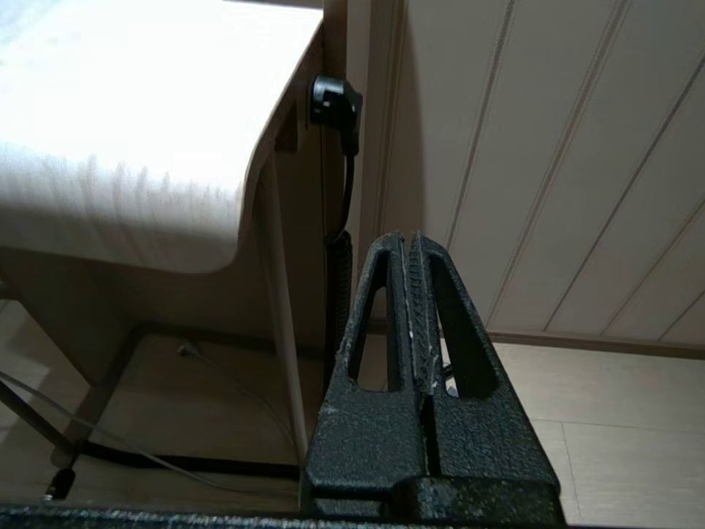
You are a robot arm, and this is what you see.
<question>From the camera, how far is the surface at x=76, y=174?</question>
<answer>9.2 in</answer>
<question>From this vantage point, how far off is the surface at x=674, y=361?</question>
<answer>37.3 in</answer>
<question>How far away does the surface at x=461, y=62 sit from the point where this was shot?</question>
<answer>22.3 in</answer>
<question>Which one is more in the foreground, the surface at x=101, y=234 or the surface at x=241, y=369?</question>
<answer>the surface at x=101, y=234</answer>
<question>What is the direct line distance between the surface at x=461, y=62 and the surface at x=76, y=174?</question>
<answer>18.5 in</answer>
<question>For this image, determine the depth of the surface at x=123, y=416.</question>
<answer>35.2 in</answer>
<question>What distance is there between the surface at x=123, y=416 and the surface at x=241, y=369?</question>
<answer>9.0 in</answer>
